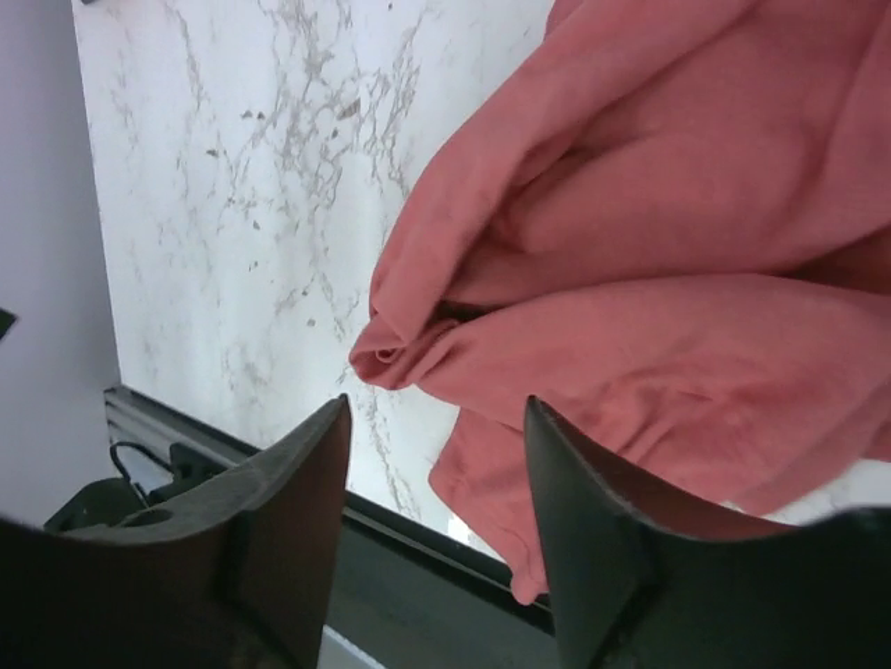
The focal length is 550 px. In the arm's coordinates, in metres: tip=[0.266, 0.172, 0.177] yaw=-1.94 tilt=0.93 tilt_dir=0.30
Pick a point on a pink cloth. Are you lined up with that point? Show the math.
Pink cloth: at (645, 244)
Going straight down, the gripper lands at: (610, 343)
Offset right in the picture: about 0.005 m
Offset up in the picture: about 0.043 m
Picture right, in the arm's axes = (cos(yaw), sin(yaw)) = (cos(-1.94), sin(-1.94)) = (-0.361, -0.933)
Picture up, in the arm's axes = (-sin(yaw), cos(yaw)) = (0.933, -0.361)
Move = offset right * picture right + offset up * picture up = 0.005 * (-0.361, -0.933) + 0.043 * (0.933, -0.361) = (0.038, -0.020) m
Target = tip + move = (0.266, 0.172) + (0.038, -0.020) = (0.304, 0.152) m
Length of the move = sqrt(0.038^2 + (-0.020)^2) = 0.043 m
Lined up (within 0.02 m)? 0.043 >= 0.02, so no
